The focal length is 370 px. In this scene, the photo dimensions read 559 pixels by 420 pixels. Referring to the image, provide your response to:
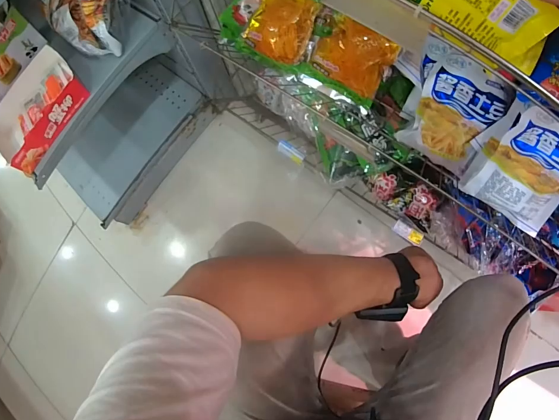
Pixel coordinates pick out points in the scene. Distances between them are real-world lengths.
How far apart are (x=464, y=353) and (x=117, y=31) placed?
75.0cm

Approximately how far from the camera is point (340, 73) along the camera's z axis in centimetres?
57.5

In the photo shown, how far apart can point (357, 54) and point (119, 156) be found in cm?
70.9

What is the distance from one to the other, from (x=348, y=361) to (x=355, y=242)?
1.073 feet

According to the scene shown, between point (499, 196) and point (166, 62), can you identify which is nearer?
point (499, 196)

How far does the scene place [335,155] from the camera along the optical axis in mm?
735

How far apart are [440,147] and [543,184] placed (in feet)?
0.580

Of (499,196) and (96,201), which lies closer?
(499,196)

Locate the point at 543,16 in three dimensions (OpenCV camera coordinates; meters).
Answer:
(0.226, -0.167, 0.222)

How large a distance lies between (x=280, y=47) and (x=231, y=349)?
0.472 metres

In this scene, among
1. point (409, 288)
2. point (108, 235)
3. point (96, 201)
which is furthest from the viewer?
point (108, 235)

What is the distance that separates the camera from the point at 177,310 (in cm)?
28.8

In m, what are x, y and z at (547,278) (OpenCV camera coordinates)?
(0.609, 0.176, 0.667)

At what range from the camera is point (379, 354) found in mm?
905

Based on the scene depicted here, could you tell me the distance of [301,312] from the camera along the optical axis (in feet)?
1.123

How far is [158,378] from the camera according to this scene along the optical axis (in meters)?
0.231

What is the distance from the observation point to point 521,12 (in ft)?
0.760

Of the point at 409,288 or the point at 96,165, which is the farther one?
the point at 96,165

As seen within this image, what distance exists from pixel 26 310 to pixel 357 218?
1148mm

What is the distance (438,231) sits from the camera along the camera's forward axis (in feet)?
2.279

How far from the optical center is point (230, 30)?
0.635 meters

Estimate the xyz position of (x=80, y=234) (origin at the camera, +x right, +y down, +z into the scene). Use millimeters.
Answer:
(-637, 90, 1034)

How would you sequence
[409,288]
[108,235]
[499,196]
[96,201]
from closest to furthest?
1. [409,288]
2. [499,196]
3. [96,201]
4. [108,235]
